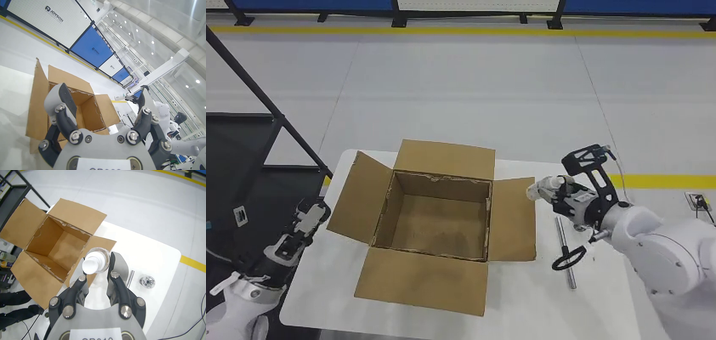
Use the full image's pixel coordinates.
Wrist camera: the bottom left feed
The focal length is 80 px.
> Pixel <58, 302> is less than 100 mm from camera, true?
yes
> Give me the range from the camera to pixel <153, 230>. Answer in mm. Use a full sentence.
Pixel <153, 230> has a depth from the camera of 1098 mm.
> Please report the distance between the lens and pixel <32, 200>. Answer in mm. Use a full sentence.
The depth of pixel <32, 200> is 1558 mm.
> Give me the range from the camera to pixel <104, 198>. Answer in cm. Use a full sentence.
Along the camera's viewing axis, pixel <104, 198> is 138.0 cm out.
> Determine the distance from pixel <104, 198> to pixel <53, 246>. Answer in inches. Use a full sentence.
A string stretched from pixel <104, 198> to pixel <53, 246> would measure 52.9 in.
